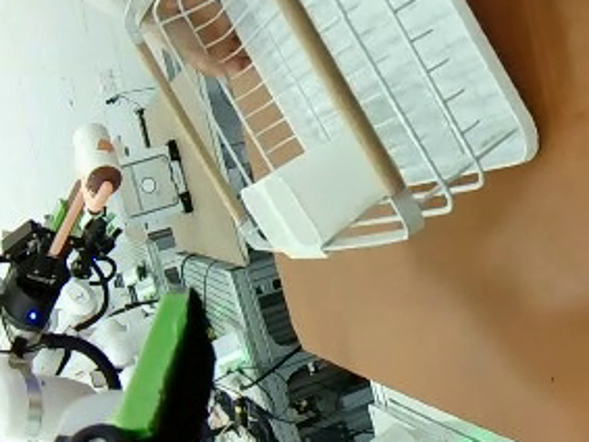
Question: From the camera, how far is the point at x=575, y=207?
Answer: 53.8 cm

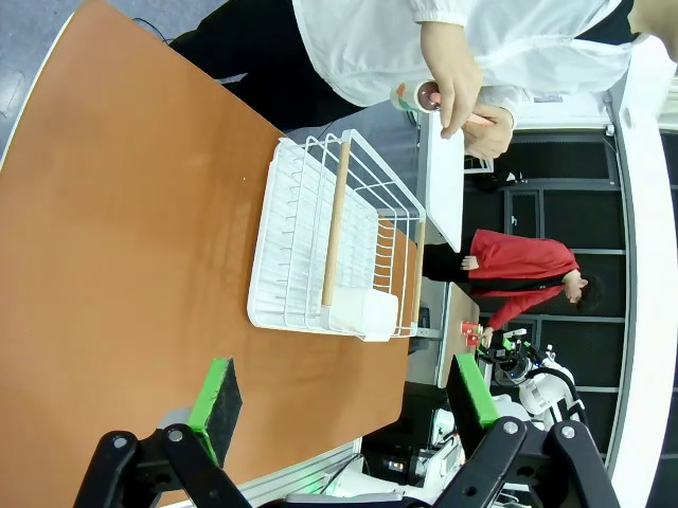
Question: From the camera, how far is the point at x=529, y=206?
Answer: 484.8 cm

